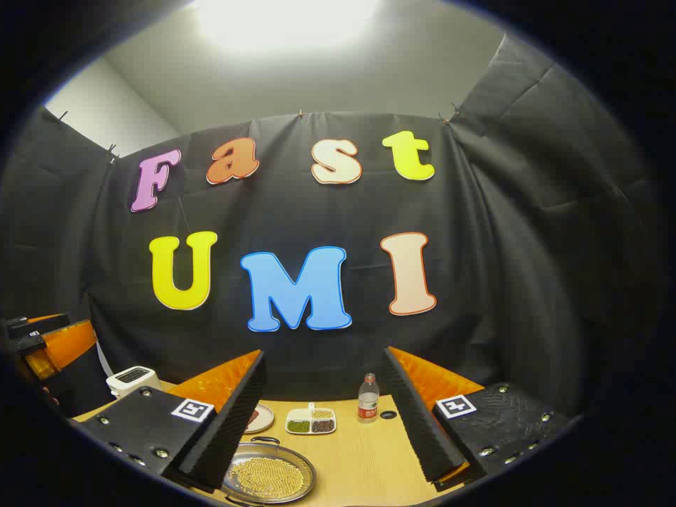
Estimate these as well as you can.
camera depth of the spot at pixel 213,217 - 700mm
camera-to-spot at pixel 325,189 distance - 734mm
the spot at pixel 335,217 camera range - 724mm
